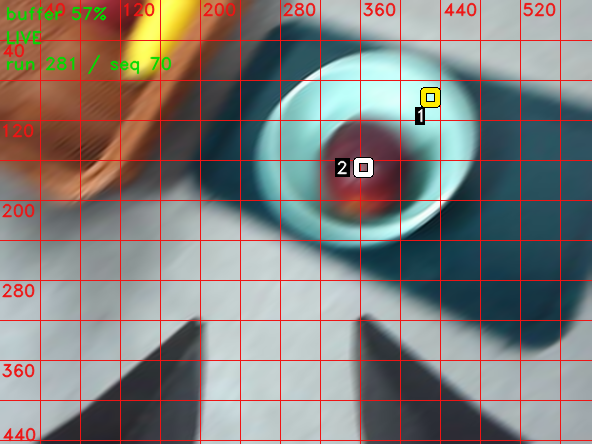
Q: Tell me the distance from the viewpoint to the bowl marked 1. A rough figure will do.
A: 38 centimeters
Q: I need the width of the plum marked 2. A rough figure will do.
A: 5 centimeters
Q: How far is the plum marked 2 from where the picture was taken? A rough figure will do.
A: 36 centimeters
